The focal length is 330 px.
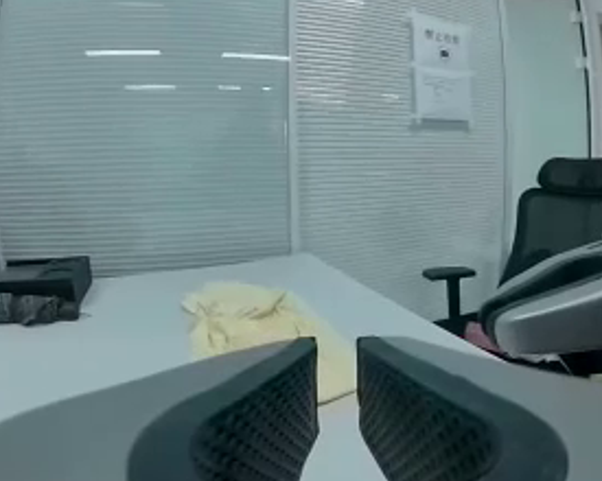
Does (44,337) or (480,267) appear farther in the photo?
(480,267)

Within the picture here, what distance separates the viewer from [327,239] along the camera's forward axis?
1233mm

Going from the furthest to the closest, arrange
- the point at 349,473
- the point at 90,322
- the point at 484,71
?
1. the point at 484,71
2. the point at 90,322
3. the point at 349,473

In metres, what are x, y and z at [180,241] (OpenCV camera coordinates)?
(-0.404, 0.010, 1.097)

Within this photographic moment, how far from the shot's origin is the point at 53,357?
0.519 m

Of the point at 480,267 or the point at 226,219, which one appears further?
the point at 480,267

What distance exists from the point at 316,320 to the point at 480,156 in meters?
1.189

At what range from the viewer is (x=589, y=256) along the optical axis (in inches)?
6.93

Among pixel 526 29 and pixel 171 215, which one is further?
pixel 526 29

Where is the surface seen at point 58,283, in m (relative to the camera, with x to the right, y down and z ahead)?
(-0.556, 0.115, 0.686)

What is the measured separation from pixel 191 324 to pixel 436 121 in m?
1.196

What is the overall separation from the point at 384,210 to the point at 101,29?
121.3 cm

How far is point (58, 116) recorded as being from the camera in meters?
0.896

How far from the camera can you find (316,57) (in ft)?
3.501

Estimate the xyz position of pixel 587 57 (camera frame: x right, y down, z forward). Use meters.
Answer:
(1.895, -1.136, 1.498)

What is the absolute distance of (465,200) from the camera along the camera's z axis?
1388mm

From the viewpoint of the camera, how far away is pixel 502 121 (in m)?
1.361

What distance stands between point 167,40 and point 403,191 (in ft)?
3.422

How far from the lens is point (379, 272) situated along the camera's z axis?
1.331 metres

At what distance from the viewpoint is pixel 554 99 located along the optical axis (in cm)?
149.7

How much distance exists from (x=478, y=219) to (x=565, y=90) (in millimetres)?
1120

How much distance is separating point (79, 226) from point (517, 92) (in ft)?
6.624

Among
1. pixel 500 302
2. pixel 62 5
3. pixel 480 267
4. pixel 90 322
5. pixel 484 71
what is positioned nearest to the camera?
pixel 500 302
